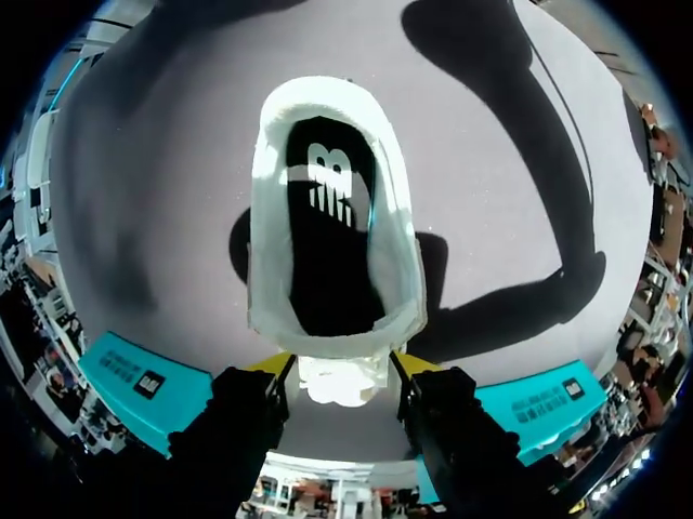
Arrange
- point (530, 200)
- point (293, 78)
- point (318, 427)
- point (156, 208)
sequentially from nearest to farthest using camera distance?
point (293, 78) → point (530, 200) → point (156, 208) → point (318, 427)

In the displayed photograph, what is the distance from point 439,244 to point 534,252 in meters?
0.132

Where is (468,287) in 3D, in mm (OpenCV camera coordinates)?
(133, 24, 220)

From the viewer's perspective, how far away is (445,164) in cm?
17.6

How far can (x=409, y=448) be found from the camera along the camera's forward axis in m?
0.371

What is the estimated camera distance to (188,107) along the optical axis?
0.158 meters

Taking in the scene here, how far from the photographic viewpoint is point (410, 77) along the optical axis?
146mm

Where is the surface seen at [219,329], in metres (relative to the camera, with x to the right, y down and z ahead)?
(-0.164, 0.084, 0.260)

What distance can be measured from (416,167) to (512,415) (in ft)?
1.221

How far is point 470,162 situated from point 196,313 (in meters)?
0.359

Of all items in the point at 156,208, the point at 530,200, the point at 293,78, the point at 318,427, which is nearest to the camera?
the point at 293,78

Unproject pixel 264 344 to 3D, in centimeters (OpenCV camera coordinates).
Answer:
(-10.0, 9.9, 26.2)

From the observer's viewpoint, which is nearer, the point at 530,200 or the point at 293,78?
the point at 293,78

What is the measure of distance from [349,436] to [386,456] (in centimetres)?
16.4

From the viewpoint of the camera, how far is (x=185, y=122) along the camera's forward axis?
0.164m

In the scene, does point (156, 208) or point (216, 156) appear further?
point (156, 208)

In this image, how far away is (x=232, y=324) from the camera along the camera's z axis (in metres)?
0.254

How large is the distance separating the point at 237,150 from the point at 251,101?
0.051m

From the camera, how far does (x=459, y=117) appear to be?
0.515 feet

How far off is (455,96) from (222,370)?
455 mm

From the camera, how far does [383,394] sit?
11.39 inches

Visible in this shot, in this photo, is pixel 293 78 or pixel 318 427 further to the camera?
pixel 318 427

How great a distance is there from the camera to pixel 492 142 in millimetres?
162
